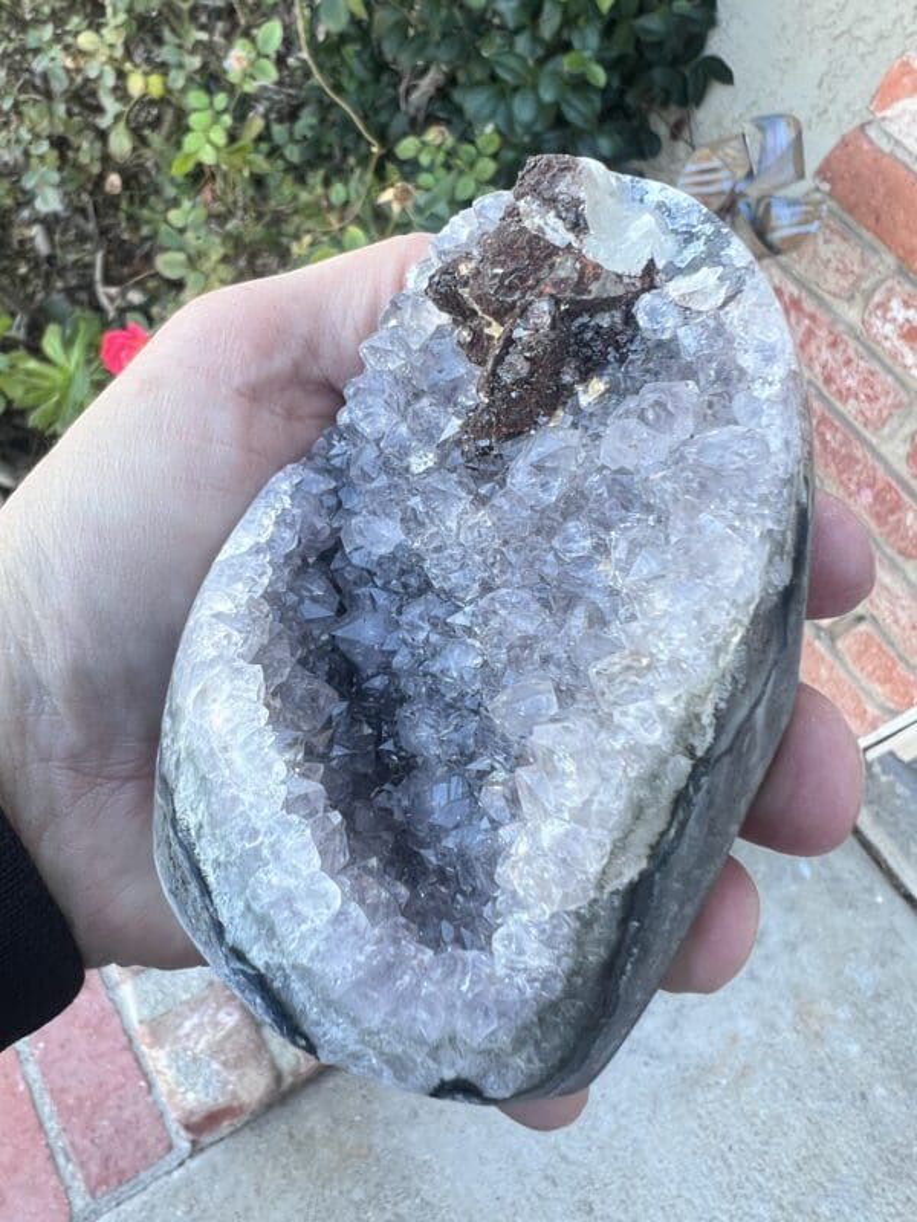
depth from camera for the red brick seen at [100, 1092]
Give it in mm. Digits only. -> 1449
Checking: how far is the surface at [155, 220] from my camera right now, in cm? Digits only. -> 172.8
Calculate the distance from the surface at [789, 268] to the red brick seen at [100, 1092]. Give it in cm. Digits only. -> 88.6
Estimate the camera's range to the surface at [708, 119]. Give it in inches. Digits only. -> 63.8
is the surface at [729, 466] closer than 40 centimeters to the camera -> No
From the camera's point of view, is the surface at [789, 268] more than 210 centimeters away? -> No
